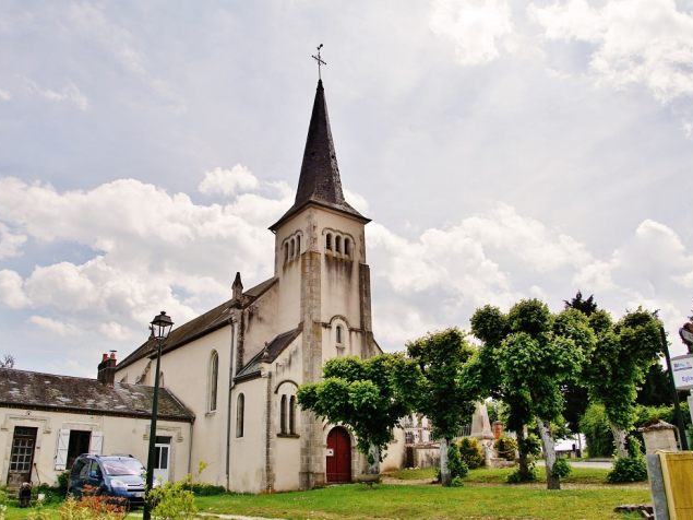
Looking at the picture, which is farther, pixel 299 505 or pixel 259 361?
pixel 259 361

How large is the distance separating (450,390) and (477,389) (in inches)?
54.8

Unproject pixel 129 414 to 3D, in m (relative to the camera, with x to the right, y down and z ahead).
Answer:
(-10.99, 7.81, 28.03)

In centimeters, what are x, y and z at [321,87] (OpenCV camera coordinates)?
(-169, -1151, 3729)

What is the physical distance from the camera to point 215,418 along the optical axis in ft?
94.5

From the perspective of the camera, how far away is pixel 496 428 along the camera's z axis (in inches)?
1354

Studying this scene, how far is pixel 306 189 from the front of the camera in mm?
32906

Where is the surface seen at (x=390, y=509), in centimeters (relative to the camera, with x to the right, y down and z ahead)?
(118, 674, 1507)

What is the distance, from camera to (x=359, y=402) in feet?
71.5

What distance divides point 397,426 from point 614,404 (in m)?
8.63

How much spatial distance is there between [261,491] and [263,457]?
4.59 ft

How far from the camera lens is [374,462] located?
2308cm

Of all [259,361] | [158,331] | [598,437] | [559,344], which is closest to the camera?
[158,331]

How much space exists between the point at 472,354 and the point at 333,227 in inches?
462

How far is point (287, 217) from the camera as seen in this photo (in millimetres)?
31922

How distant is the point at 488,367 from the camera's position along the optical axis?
19482mm

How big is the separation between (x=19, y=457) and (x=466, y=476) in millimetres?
19856

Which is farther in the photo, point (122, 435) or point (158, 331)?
point (122, 435)

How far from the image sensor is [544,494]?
15874 millimetres

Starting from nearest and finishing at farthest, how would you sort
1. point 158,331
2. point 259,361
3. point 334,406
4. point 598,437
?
1. point 158,331
2. point 334,406
3. point 259,361
4. point 598,437

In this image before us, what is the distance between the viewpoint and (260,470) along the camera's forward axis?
24.8 m

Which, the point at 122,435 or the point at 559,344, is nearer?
the point at 559,344

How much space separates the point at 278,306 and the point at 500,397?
13731mm
